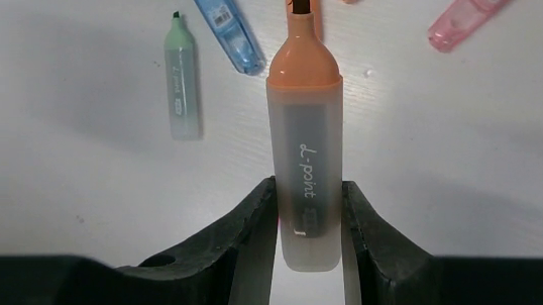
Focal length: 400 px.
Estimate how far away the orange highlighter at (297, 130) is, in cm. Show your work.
Real size ~ 2.2 cm
Edge pixels: (270, 130), (341, 130)
Size in pixels = 341 - 270 = 71 px
Distance from the camera = focal length * real size / size in pixels = 400 * 2.2 / 71 = 12.4 cm
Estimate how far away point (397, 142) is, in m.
0.293
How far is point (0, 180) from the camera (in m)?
0.374
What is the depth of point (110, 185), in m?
0.348
